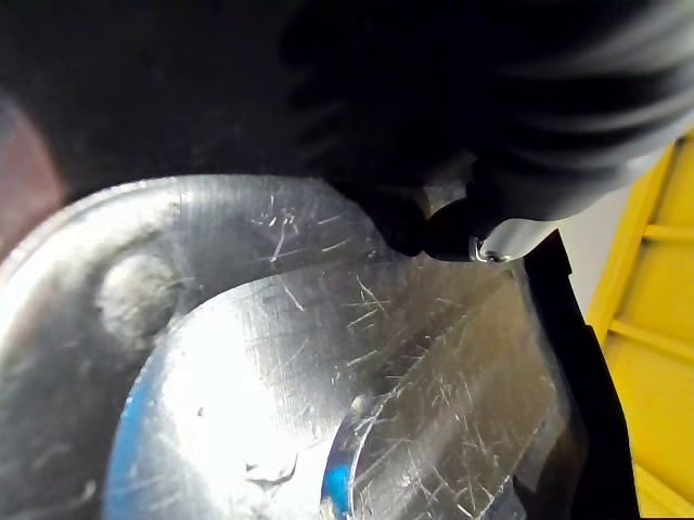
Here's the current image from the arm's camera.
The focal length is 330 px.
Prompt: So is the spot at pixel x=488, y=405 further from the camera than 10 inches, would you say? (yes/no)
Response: no

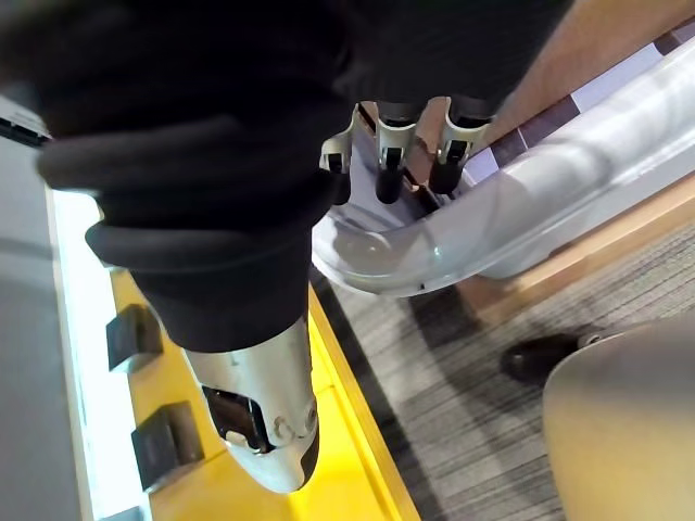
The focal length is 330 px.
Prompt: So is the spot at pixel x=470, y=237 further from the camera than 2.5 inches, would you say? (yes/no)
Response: yes

